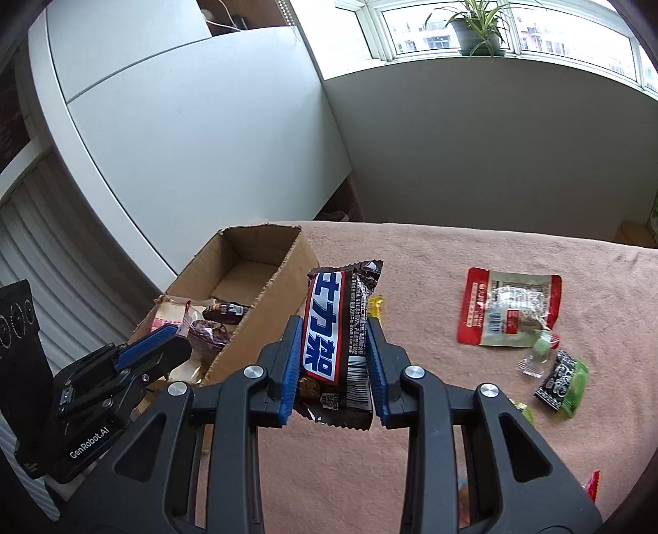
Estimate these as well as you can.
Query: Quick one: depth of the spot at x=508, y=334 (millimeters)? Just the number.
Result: 167
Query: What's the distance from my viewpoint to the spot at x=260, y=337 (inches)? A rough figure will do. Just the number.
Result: 9
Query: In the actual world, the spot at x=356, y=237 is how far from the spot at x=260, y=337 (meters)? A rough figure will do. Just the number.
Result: 0.18
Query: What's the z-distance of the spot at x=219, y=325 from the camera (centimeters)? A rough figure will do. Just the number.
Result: 22
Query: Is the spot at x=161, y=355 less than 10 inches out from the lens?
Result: Yes
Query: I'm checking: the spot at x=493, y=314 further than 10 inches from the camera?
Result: No
